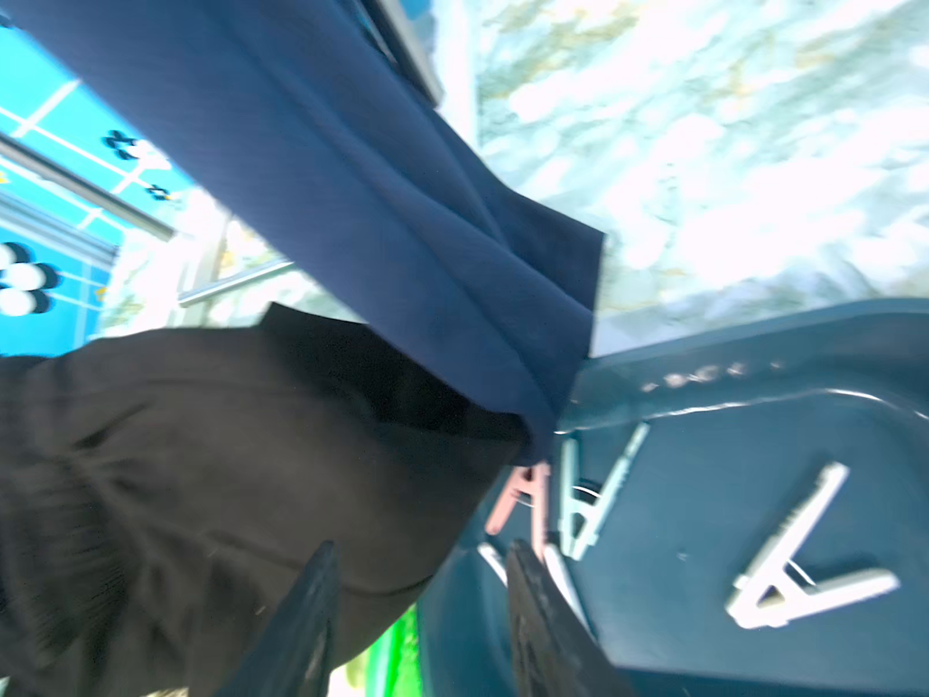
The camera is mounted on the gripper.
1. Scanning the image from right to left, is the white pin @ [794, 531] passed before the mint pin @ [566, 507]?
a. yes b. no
a. yes
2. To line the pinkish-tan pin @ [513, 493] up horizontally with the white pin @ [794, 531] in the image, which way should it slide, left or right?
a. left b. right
b. right
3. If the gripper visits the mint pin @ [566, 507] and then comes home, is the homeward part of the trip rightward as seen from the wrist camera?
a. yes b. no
b. no
